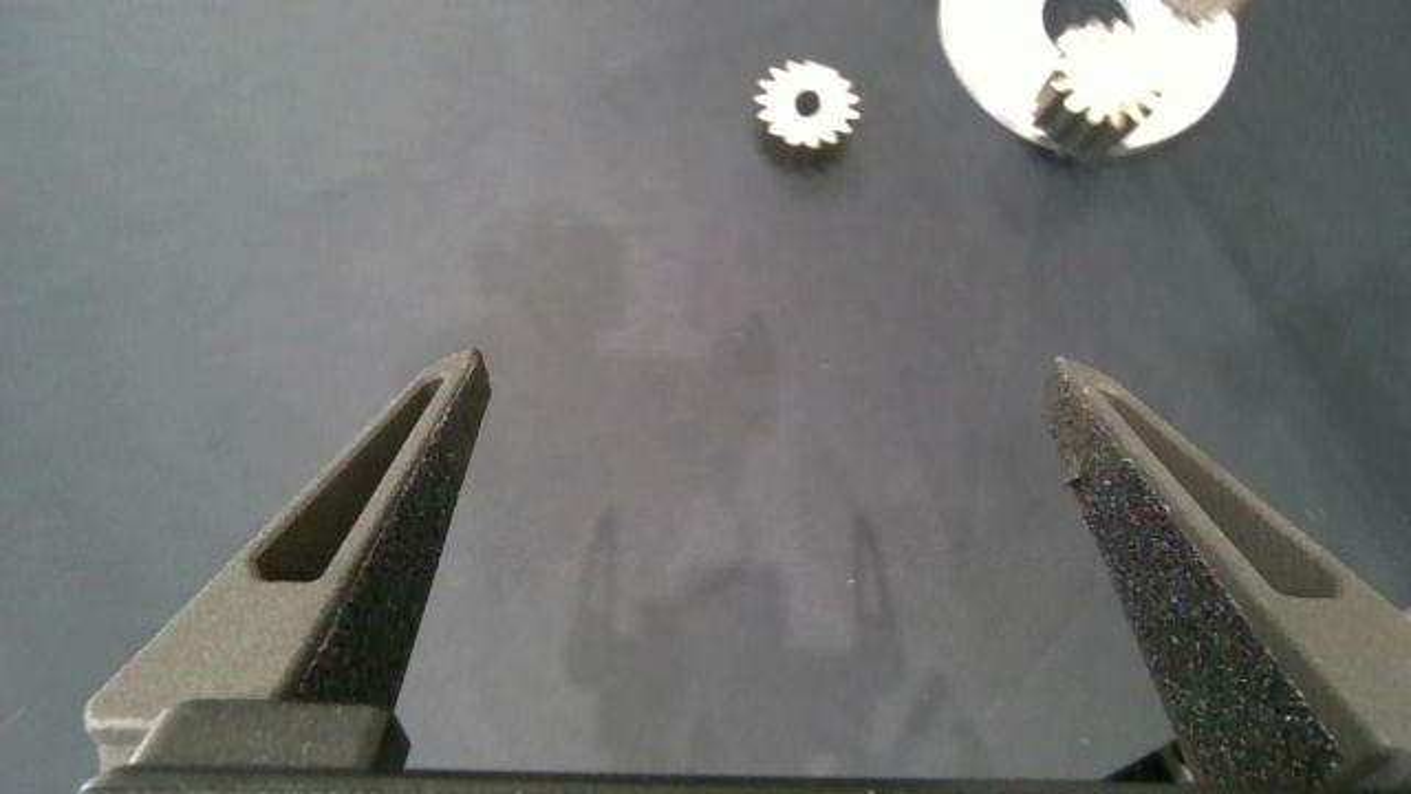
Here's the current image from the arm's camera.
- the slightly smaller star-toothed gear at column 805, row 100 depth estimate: 31.2 centimeters.
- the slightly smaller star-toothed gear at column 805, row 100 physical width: 4.5 centimeters.
